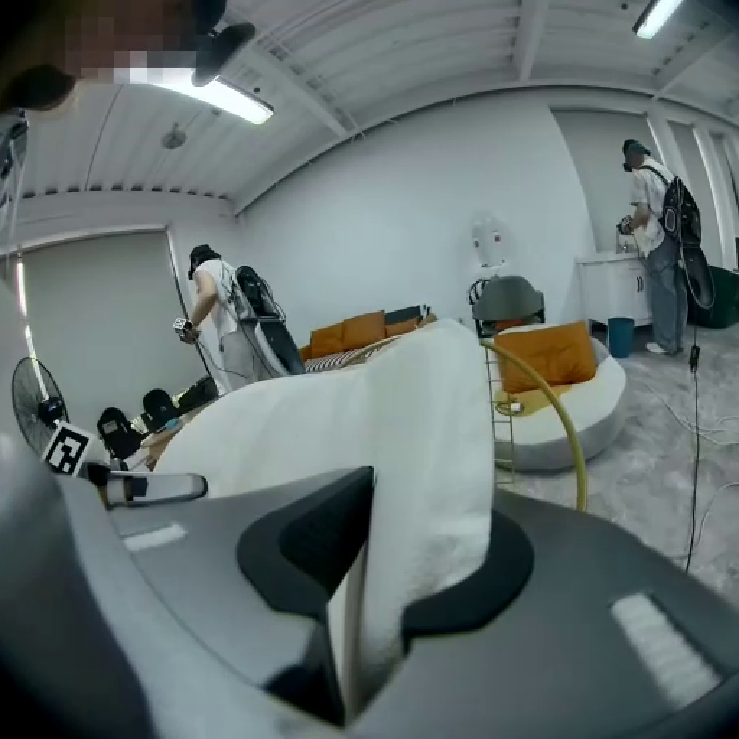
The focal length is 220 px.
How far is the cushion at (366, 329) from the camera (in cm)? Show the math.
Actual size ~ 51.2 cm
Edge pixels: (342, 335), (385, 326)
Size in the image = sqrt((385 - 342)**2 + (335 - 326)**2) = 44 px
Distance from the camera = focal length * actual size / size in the image = 220 * 51.2 / 44 = 256.0 cm
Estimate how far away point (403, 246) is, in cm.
214.6
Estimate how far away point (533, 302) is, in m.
1.194
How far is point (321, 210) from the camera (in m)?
2.226
